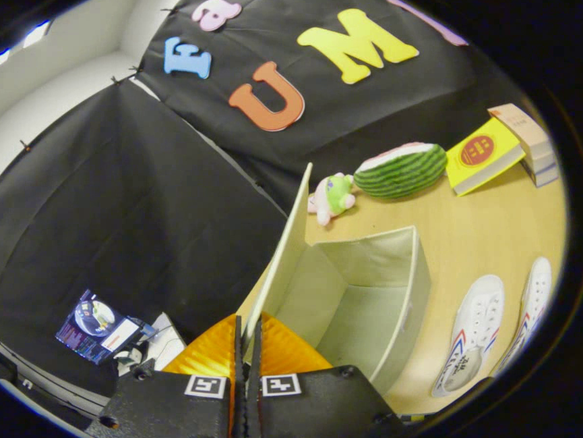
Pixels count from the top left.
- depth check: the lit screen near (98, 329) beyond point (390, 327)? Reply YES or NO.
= YES
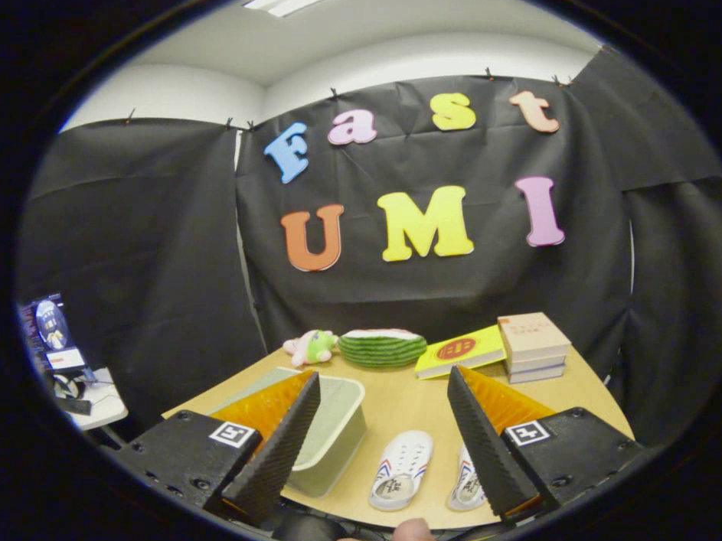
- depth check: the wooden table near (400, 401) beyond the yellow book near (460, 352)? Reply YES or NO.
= NO
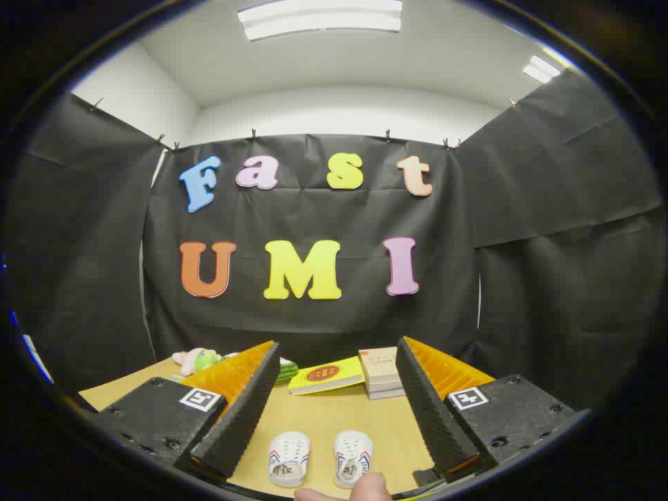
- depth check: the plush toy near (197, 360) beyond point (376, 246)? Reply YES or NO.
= NO
